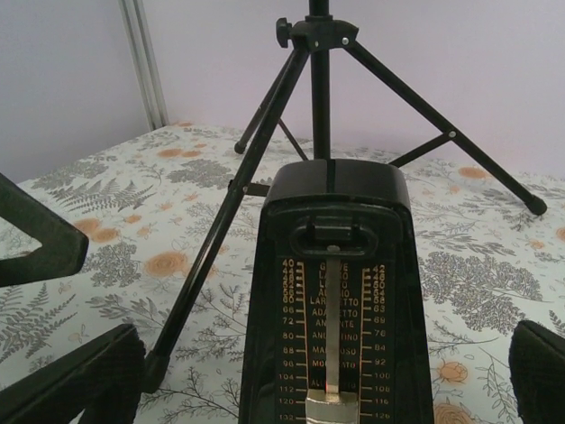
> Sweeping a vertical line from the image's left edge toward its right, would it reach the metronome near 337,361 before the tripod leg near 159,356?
no
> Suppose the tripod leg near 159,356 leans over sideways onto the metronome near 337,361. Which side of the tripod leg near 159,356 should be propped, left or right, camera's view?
right
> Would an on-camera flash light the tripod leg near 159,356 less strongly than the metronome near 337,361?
yes
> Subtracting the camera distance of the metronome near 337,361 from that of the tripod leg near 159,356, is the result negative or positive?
positive
